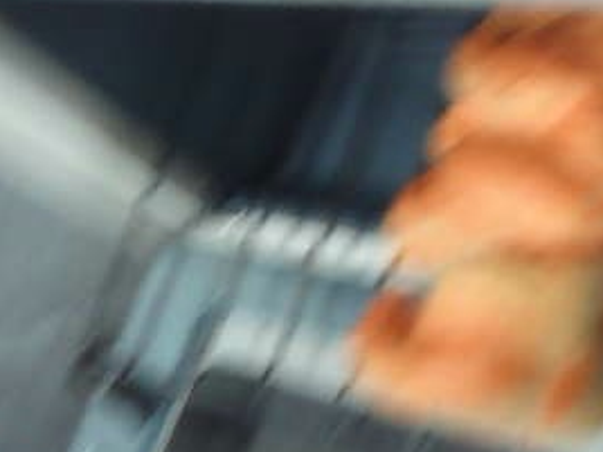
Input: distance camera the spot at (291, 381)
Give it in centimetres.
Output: 34.3cm
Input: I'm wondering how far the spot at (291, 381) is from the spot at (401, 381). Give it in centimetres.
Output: 15.6cm
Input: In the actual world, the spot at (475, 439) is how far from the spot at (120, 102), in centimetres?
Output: 14.4cm
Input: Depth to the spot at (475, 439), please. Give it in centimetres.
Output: 30.1cm
